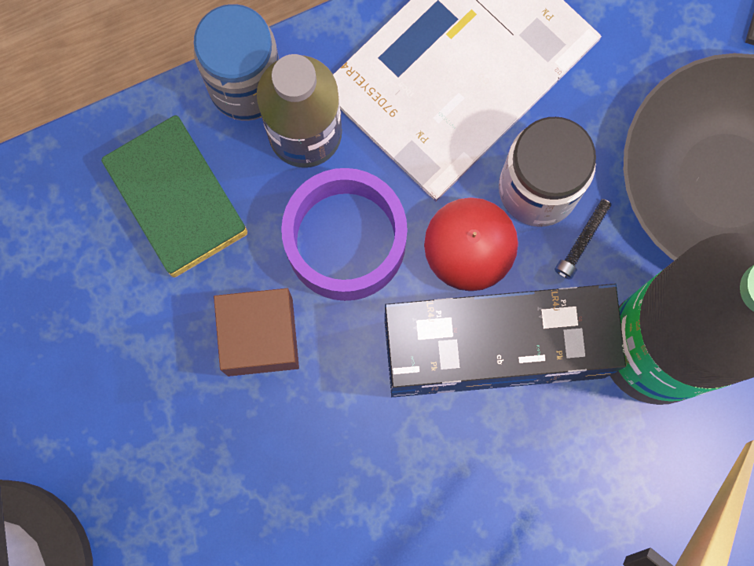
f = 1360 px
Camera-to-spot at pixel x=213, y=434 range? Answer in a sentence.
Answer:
The estimated depth of the spot at pixel x=213, y=434 from the camera is 103.4 centimetres.
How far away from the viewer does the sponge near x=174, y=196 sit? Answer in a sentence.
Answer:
The distance between the lens and the sponge near x=174, y=196 is 103.7 centimetres.
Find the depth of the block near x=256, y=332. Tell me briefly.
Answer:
The camera depth at the block near x=256, y=332 is 99.1 centimetres.
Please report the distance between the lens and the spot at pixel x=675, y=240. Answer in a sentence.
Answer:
The spot at pixel x=675, y=240 appears at a camera distance of 103.6 centimetres.
